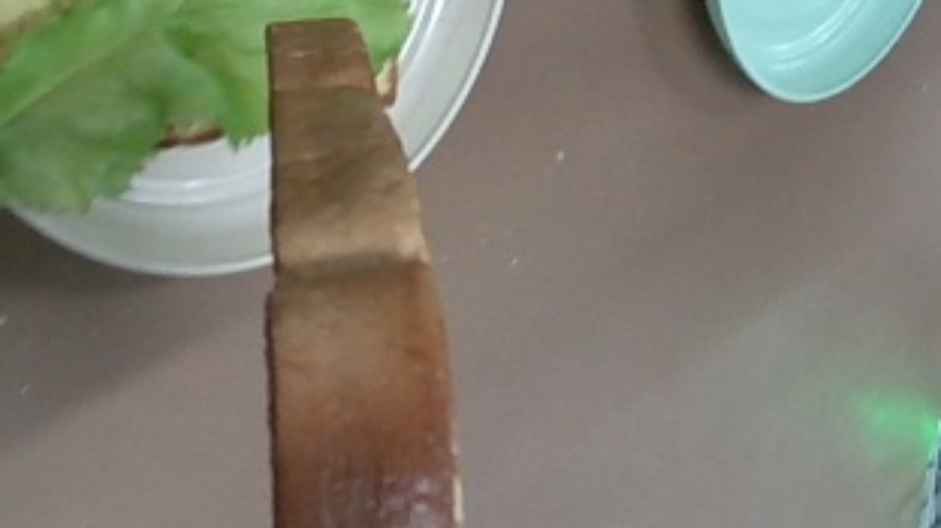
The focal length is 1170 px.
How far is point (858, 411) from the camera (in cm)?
77.7
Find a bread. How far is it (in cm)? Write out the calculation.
Position in the image: (360, 363)
Edges: (272, 457), (452, 452)
Size in the image = sqrt((452 - 272)**2 + (457 - 452)**2) = 180 px
Actual size ~ 1.8 cm
Distance from the camera = focal length * actual size / size in the image = 1170 * 1.8 / 180 = 11.7 cm
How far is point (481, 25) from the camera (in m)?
0.412
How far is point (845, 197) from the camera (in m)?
0.674
